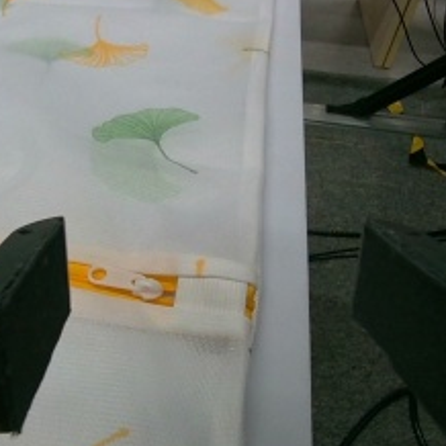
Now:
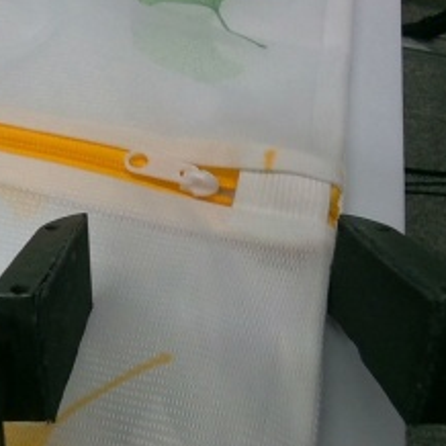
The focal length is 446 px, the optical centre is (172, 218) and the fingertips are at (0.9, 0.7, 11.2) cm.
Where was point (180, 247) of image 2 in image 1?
[135, 342]
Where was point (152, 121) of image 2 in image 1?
[109, 239]
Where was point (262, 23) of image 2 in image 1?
[194, 151]
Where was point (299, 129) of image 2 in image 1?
[223, 240]
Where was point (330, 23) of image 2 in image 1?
[247, 149]
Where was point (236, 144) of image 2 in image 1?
[174, 255]
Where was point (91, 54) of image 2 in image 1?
[57, 184]
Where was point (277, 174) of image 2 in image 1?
[206, 279]
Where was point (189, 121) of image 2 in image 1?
[138, 237]
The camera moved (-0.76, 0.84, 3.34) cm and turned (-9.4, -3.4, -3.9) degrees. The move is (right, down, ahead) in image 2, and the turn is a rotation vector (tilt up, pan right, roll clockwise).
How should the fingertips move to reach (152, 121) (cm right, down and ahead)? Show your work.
Match in image 1: (109, 239)
Lens distortion: small
Corrected for the turn = (109, 239) rotated by (9.4, 3.4, 3.9) degrees = (137, 162)
Parallax in y = 162 - 121 = 41 px
Pixels from centre = 162 - 218 = -56 px
Depth = (focal length · move down - pixels from centre · move ahead) / parallax = (446 · 0.84 - (-56) · 3.34) / 41 = (374.64 - (-187.04)) / 41 = 561.68 / 41 = 13.7 cm
Right of the camera = (x - centre x) · depth / focal length = (152 - 172) · 13.7 / 446 = -0.6 cm
Down from the camera = (y - centre y) · depth / focal length = (121 - 218) · 13.7 / 446 = -3.0 cm
Offset = (right, down, depth) - fingertips = (-0.6, -3.0, 13.7) - (0.9, 0.7, 11.2) = (-1.5, -3.7, 2.5) cm
Between the fingers? no
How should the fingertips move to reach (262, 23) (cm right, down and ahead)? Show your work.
Match in image 1: (194, 151)
Lens distortion: small
Corrected for the turn = (194, 151) rotated by (9.4, 3.4, 3.9) degrees = (229, 76)
Parallax in y = 76 - 23 = 53 px
Pixels from centre = 76 - 218 = -142 px
Depth = (focal length · move down - pixels from centre · move ahead) / parallax = (446 · 0.84 - (-142) · 3.34) / 53 = (374.64 - (-474.28)) / 53 = 848.92 / 53 = 16.0 cm
Right of the camera = (x - centre x) · depth / focal length = (262 - 172) · 16.0 / 446 = 3.2 cm
Down from the camera = (y - centre y) · depth / focal length = (23 - 218) · 16.0 / 446 = -7.0 cm
Offset = (right, down, depth) - fingertips = (3.2, -7.0, 16.0) - (0.9, 0.7, 11.2) = (2.3, -7.7, 4.8) cm
Between the fingers? no
